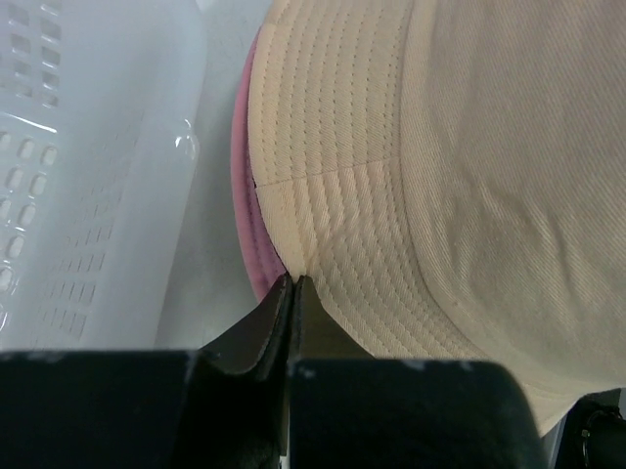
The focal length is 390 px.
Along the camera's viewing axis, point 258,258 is 14.7 centimeters out.
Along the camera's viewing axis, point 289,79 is 14.5 centimeters out.
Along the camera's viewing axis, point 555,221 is 11.9 centimeters out.
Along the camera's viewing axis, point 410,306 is 14.5 centimeters out.
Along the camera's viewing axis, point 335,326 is 9.4 centimeters out.
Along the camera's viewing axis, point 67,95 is 17.3 centimeters out.
